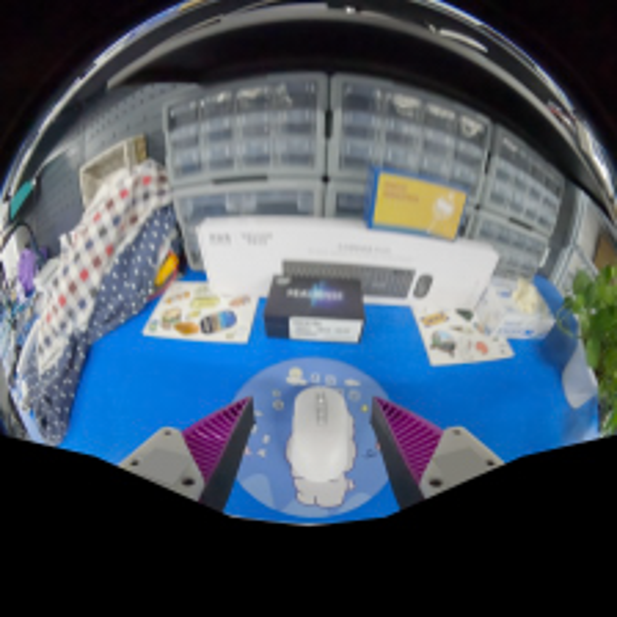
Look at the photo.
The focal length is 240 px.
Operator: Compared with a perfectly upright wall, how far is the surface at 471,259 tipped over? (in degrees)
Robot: Approx. 1°
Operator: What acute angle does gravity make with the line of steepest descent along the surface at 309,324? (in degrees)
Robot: Approx. 3°
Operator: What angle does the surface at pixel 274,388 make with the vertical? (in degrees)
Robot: Approx. 89°
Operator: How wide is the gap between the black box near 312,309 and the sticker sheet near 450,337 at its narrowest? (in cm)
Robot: Approx. 11.0 cm
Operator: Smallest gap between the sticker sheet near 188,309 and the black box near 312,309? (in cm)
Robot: Approx. 3.4 cm
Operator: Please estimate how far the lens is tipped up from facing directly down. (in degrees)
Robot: Approx. 46°
